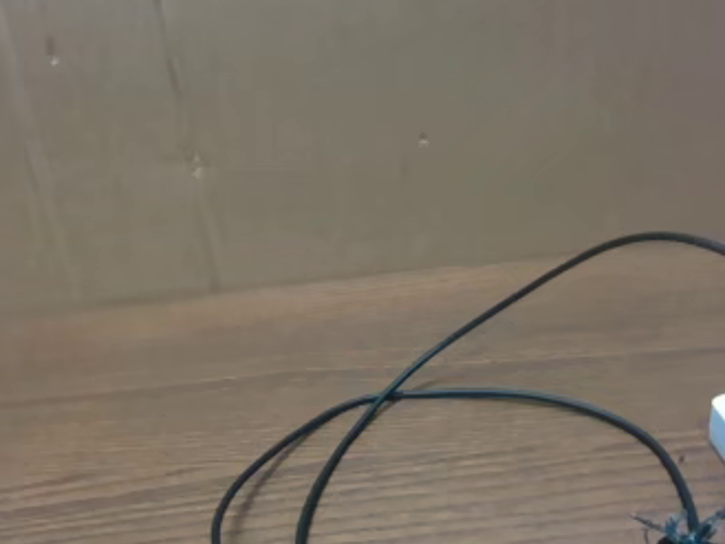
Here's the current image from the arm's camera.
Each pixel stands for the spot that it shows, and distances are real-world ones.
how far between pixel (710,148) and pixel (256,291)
The distance from pixel (710,148) to pixel (256,291) is 38.8 cm.
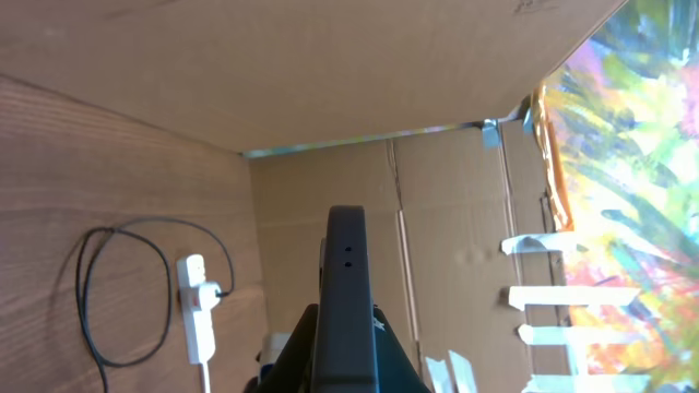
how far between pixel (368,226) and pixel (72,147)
The distance from pixel (368,226) to pixel (72,147) is 71.8 cm.
